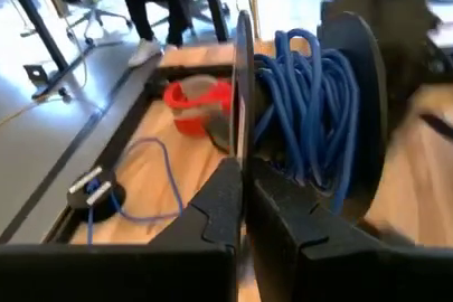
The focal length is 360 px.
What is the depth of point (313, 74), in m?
0.123
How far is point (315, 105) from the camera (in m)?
0.120
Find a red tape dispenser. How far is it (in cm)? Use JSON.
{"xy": [196, 96], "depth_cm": 55.7}
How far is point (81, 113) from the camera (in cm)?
257.3
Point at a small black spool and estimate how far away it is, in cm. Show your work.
Pixel: (84, 197)
Edges: (79, 177), (115, 213)
Apparent size = √((115 - 79)² + (213 - 177)²) = 51 px
Actual size ≈ 6.7 cm
Distance = focal length · actual size / apparent size = 360 · 6.7 / 51 = 47.3 cm
